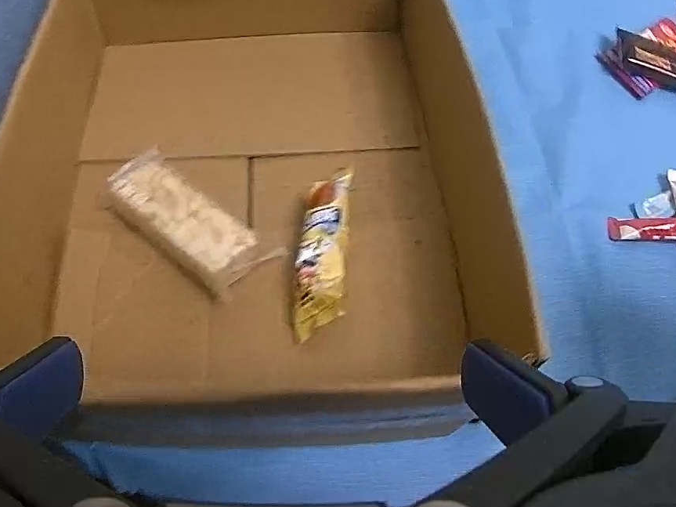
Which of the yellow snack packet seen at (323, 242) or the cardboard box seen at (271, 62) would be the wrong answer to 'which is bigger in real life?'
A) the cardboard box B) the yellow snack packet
B
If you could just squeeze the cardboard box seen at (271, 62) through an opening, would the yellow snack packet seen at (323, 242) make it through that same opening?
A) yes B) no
A
